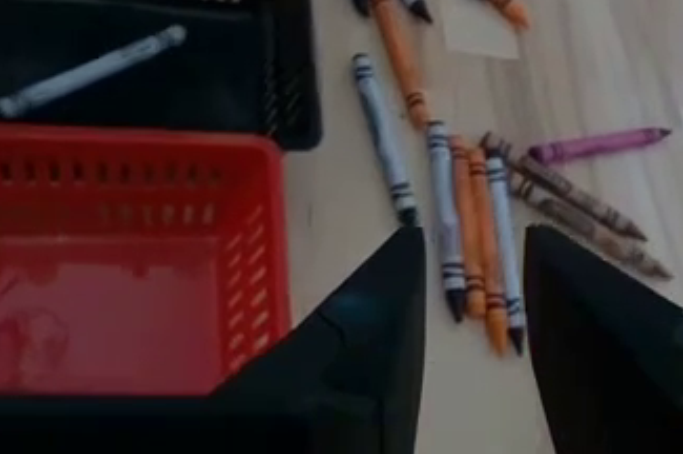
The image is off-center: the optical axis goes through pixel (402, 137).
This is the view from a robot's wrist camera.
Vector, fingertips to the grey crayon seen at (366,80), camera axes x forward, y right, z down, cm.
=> (20.4, -3.0, -4.4)
